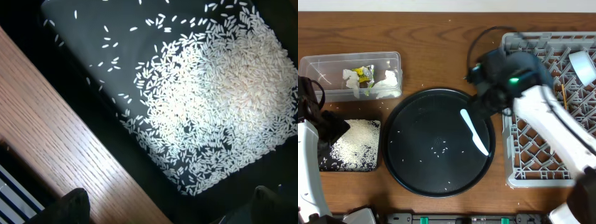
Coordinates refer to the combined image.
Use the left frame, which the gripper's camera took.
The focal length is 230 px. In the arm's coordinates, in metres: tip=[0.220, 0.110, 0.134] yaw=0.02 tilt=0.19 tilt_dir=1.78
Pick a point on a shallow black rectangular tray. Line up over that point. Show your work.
Shallow black rectangular tray: at (20, 46)
Going straight down, the gripper lands at: (173, 113)
Offset right in the image ≈ -0.126 m
Offset up in the image ≈ 0.064 m
Image right, in the arm's axes = (cos(yaw), sin(yaw)) = (cos(0.02), sin(0.02)) = (1.000, 0.020)
Image up, in the arm's axes = (-sin(yaw), cos(yaw)) = (-0.020, 1.000)
Move = offset right × image right + offset up × image up = -0.126 × (1.000, 0.020) + 0.064 × (-0.020, 1.000) = (-0.127, 0.061) m
Target = tip + move = (0.220, 0.110) + (-0.127, 0.061) = (0.093, 0.171) m
Distance to move = √((-0.127)² + 0.061²) = 0.141 m
Lined up before moving (within 0.02 m)? 0.141 ≥ 0.02, so no
